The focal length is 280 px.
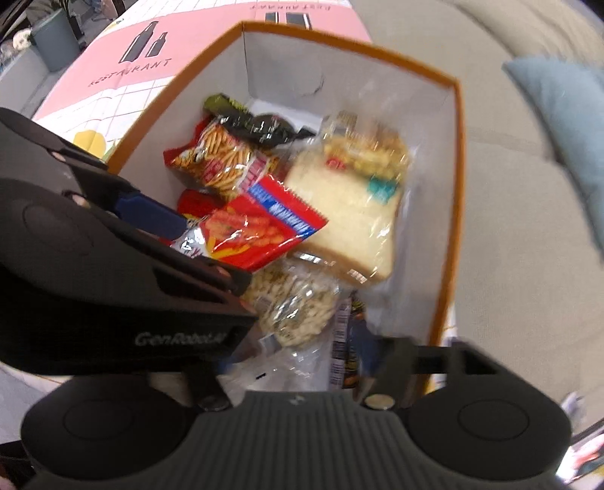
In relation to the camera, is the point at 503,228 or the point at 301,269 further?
the point at 503,228

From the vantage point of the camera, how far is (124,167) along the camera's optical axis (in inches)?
6.16

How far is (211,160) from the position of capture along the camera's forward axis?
21.5 centimetres

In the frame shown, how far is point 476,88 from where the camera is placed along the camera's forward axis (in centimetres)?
34.9

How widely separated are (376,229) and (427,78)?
152mm

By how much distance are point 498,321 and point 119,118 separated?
0.519 m

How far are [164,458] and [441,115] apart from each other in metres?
0.284

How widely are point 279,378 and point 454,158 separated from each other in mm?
209

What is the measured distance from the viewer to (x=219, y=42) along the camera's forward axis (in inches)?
7.40

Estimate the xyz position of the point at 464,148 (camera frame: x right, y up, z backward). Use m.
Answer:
(0.112, 0.072, -0.159)

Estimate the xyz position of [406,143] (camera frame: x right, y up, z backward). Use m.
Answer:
(0.120, 0.125, -0.284)

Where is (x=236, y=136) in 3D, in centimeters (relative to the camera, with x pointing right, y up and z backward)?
(-5.4, 10.2, -22.5)

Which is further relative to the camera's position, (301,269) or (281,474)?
(301,269)

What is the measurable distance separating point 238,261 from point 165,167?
108mm

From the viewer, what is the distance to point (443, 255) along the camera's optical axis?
0.483 feet

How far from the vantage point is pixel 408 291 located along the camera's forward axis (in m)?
0.182

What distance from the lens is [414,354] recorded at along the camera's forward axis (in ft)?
0.263

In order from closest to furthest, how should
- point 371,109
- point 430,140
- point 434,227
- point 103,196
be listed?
point 103,196
point 434,227
point 430,140
point 371,109

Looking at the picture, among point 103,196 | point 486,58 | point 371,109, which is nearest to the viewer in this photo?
point 103,196

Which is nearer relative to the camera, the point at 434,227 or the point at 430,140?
the point at 434,227

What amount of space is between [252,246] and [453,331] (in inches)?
7.50

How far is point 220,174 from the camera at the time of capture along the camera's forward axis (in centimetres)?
22.3

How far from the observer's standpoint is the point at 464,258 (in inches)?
9.93
